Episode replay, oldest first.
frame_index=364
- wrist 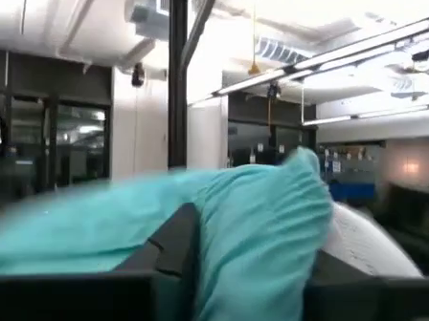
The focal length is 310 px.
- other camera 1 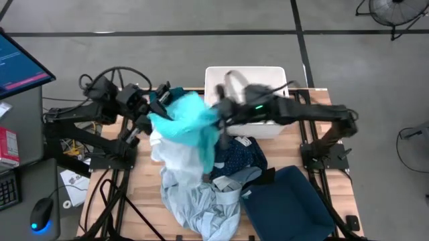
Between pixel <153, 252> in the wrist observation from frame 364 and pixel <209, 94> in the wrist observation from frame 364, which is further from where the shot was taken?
pixel <209, 94> in the wrist observation from frame 364
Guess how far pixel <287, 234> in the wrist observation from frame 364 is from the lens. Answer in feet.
0.2
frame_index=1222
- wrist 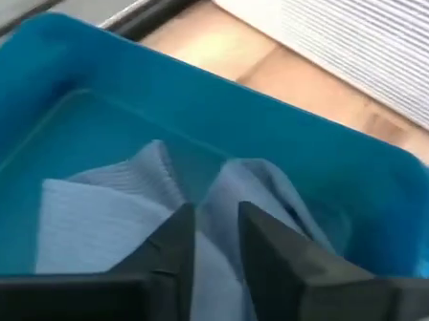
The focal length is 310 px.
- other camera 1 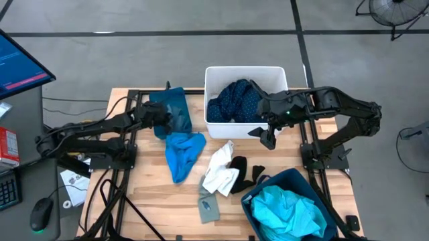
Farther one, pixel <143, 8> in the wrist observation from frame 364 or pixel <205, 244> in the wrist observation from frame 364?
pixel <143, 8> in the wrist observation from frame 364
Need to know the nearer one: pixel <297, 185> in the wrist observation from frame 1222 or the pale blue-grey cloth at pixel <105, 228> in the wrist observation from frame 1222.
pale blue-grey cloth at pixel <105, 228> in the wrist observation from frame 1222
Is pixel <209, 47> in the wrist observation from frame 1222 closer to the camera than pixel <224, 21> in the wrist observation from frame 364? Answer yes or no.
Yes.
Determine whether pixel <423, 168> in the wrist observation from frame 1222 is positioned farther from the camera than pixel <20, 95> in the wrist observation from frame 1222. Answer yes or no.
No.
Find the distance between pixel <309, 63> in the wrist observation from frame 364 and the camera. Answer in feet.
9.9
